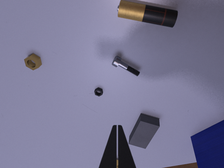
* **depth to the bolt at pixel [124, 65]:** 18.7 centimeters
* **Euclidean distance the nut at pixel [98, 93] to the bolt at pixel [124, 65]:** 5.7 centimeters
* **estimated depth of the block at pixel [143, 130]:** 23.3 centimeters
